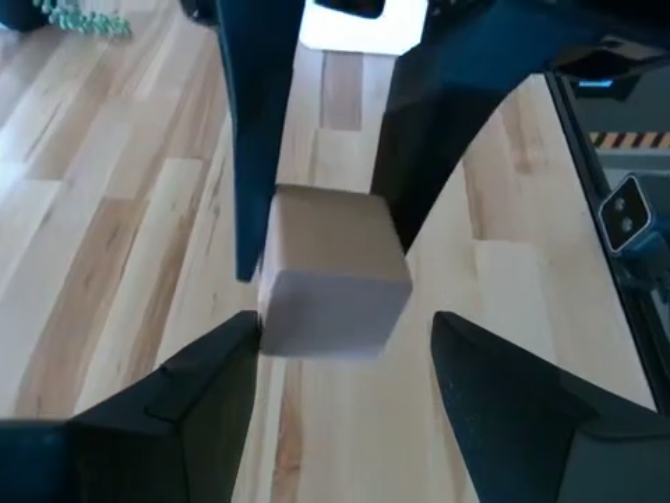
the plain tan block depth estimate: 9.2 centimetres
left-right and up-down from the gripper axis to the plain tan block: 0.5 centimetres to the left / 1.9 centimetres up
